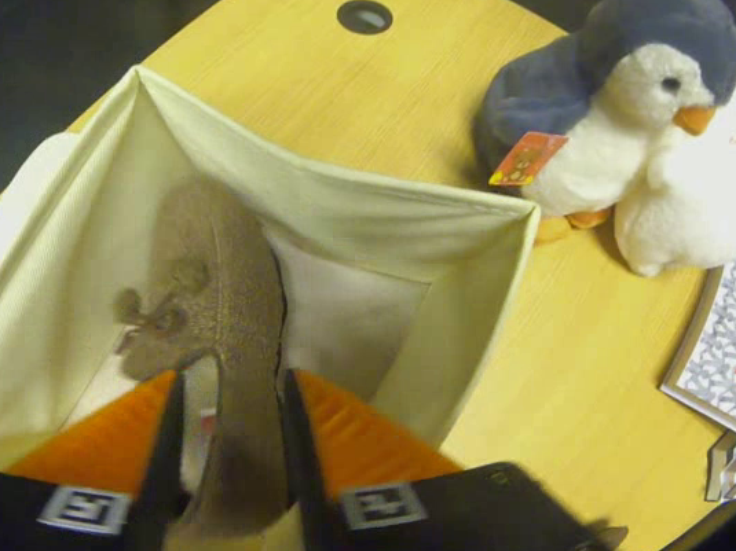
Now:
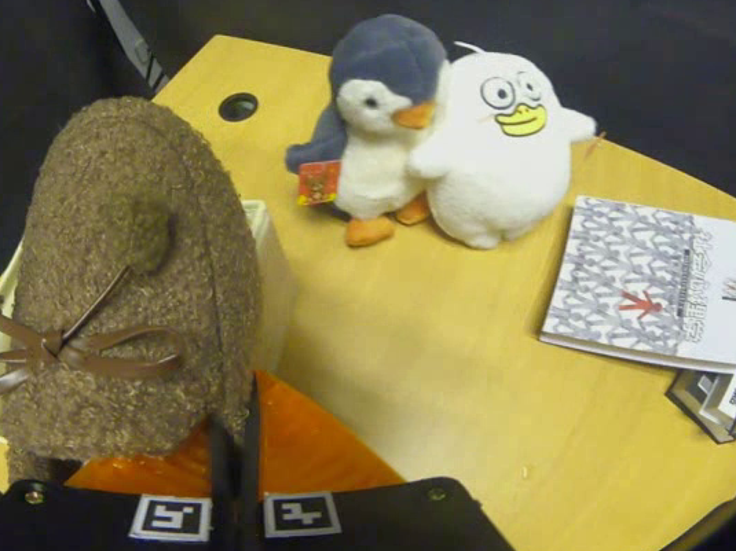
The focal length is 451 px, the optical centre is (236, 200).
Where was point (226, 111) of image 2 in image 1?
[346, 19]
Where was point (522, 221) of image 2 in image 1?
[709, 262]
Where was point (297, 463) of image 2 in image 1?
on the gripper
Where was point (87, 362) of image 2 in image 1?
moved
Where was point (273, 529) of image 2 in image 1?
on the gripper
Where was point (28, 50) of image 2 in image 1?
out of view
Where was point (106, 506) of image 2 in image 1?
on the gripper
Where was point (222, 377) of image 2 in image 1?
moved
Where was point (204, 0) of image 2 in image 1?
out of view
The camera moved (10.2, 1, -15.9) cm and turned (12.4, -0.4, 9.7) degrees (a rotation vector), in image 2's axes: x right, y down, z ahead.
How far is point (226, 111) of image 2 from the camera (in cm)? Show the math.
In image 1: (346, 19)
Lens distortion: too large to triangulate
Estimated depth: about 60.8 cm
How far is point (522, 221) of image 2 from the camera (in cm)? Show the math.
In image 1: (709, 262)
Lens distortion: too large to triangulate
Estimated depth: about 33.5 cm
